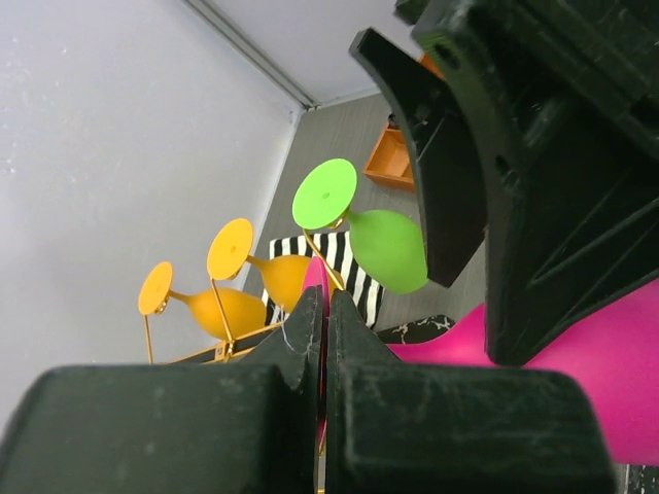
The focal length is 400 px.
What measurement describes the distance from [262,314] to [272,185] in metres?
0.424

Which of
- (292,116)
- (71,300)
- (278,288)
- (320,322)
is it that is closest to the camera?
(320,322)

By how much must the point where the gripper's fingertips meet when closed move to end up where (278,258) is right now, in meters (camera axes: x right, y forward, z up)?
(-0.061, 0.355, 0.005)

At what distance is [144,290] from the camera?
1.802ft

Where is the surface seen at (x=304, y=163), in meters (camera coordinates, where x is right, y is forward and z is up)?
(-0.058, 0.920, 0.195)

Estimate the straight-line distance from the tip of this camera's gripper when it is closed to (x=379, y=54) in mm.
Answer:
95

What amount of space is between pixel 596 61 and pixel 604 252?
0.062 metres

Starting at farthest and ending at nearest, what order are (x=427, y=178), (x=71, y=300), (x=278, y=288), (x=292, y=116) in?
1. (x=292, y=116)
2. (x=71, y=300)
3. (x=278, y=288)
4. (x=427, y=178)

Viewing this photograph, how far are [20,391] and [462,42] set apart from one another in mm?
797

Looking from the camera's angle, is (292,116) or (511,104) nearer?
(511,104)

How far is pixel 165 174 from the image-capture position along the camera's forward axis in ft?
2.578

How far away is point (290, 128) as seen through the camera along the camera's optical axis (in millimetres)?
1007

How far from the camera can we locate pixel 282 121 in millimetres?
993

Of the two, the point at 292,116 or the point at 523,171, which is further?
the point at 292,116

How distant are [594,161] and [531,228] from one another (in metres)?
0.024

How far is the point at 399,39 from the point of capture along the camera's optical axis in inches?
29.90

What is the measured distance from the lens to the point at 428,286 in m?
0.602

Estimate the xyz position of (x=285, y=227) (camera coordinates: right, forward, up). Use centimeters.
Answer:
(-9.5, 87.4, 4.5)

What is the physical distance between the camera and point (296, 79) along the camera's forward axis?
3.173 ft

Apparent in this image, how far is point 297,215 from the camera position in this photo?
38.7cm

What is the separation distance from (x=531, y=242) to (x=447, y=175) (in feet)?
0.224

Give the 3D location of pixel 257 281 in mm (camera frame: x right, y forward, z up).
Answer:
(-154, 869, -70)

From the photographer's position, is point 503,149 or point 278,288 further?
point 278,288

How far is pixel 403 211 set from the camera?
2.250ft

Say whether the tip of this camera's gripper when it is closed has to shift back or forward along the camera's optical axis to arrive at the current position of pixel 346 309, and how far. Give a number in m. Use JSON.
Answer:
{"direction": "back", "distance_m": 0.033}

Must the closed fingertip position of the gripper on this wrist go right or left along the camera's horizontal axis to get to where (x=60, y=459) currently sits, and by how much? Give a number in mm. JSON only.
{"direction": "left", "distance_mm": 18}
